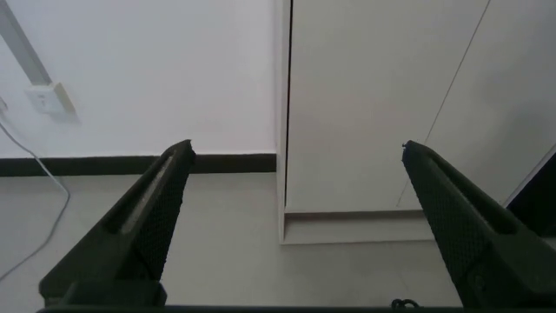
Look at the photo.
[request] Is the surface at <387, 214> in excess of 30 centimetres from the lens? True or false?
[reply] true
[request] What's the length of the vector from the surface at <337, 69> to the surface at <188, 84> (cm)? Tell me briefly.
[reply] Just about 41.8 centimetres.
[request] Depth to the surface at <135, 89>, please. I need it in cm. Tell me briefly.
[reply] The depth is 69.0 centimetres.
[request] Is the surface at <31, 201> nearer the camera than the surface at <337, 69>, or is it the reverse? Tell me briefly.
[reply] The surface at <337, 69>, it seems.
[request] If you stretched a string from the surface at <135, 89> straight to the surface at <387, 214>, how long would it be (cm)? Tell me briefly.
[reply] They're about 69.7 centimetres apart.
[request] What's the z-distance of the surface at <297, 48> from the camera (cm)? Tell me briefly.
[reply] Somewhere near 37.5 centimetres.
[request] Looking at this photo, what's the depth of the surface at <219, 216> (cm)? Tell me briefly.
[reply] About 74.7 centimetres from the camera.
